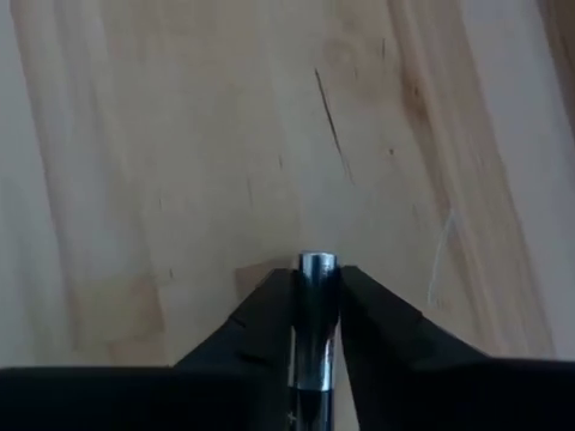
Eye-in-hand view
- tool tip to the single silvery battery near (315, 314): 12 mm.
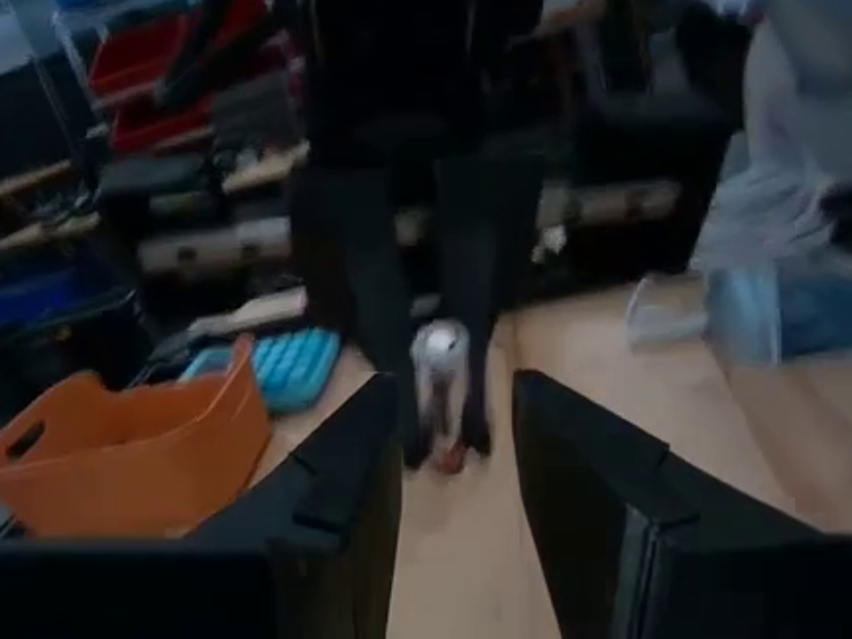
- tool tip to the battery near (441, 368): 26 mm.
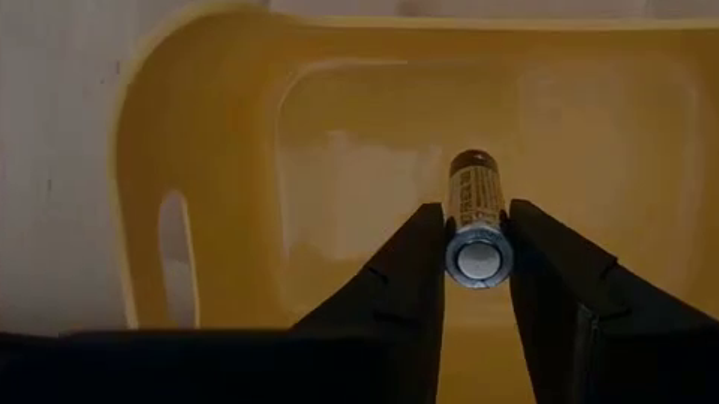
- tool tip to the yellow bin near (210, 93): 87 mm.
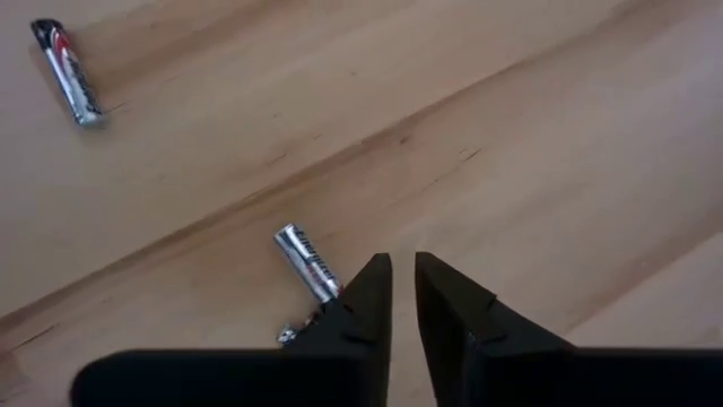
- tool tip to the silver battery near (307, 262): 59 mm.
